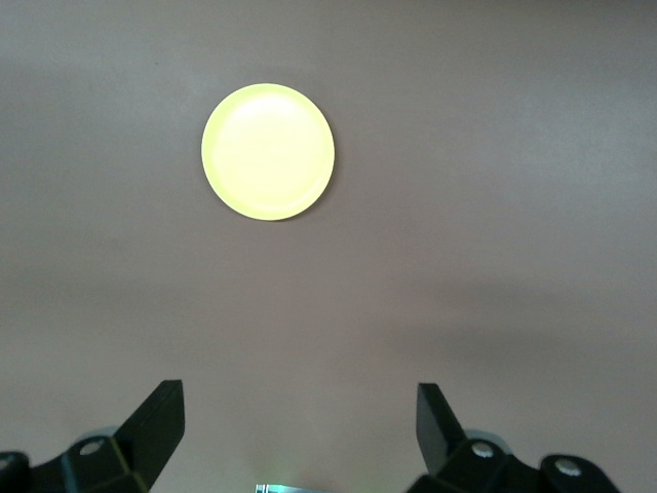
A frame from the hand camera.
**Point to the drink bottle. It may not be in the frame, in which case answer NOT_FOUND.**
NOT_FOUND

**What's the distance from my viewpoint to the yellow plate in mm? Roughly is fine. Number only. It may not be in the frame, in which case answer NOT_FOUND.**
565

